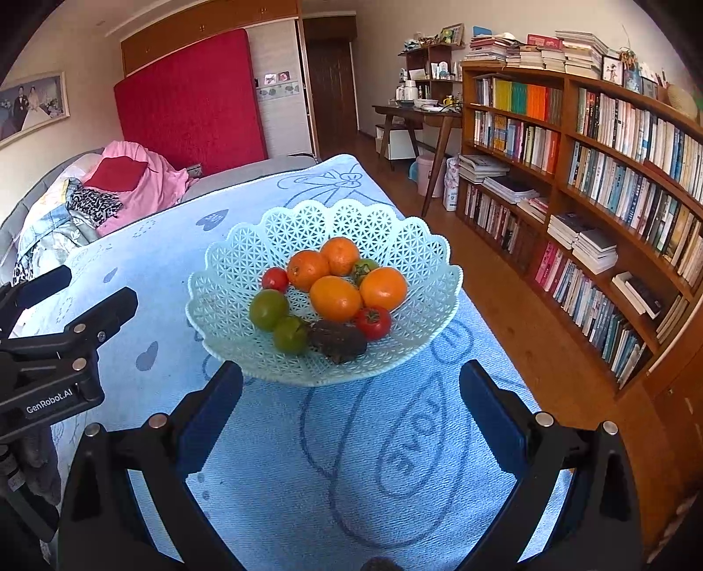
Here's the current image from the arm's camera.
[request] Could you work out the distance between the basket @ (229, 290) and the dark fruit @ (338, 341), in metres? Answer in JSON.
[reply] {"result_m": 0.12}
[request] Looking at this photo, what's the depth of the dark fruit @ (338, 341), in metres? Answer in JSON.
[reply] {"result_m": 0.18}
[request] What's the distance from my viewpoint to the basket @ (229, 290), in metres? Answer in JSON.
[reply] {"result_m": 0.23}
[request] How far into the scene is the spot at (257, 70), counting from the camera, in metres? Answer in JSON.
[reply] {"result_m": 2.34}
